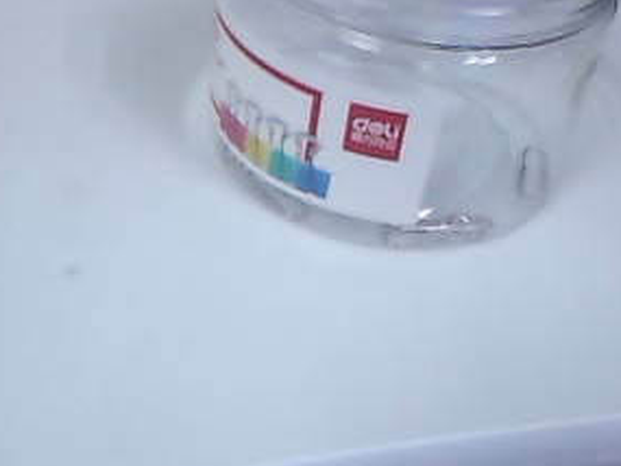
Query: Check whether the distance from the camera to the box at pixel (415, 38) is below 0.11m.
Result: Nope
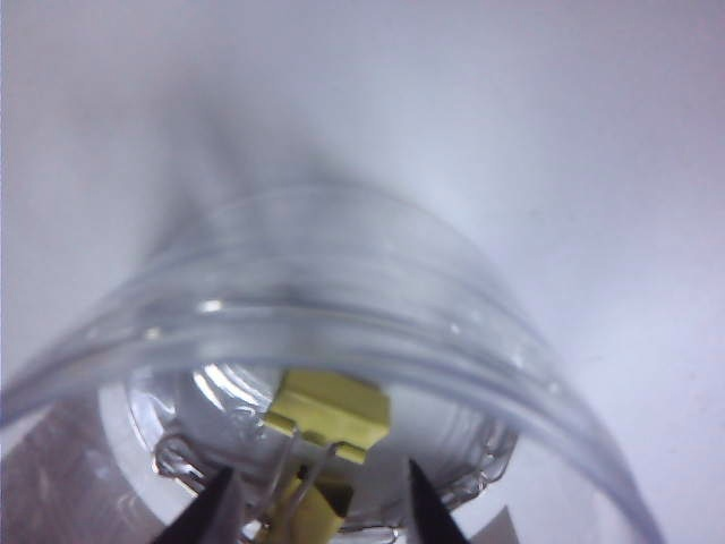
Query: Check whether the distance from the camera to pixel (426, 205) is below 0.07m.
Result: Nope
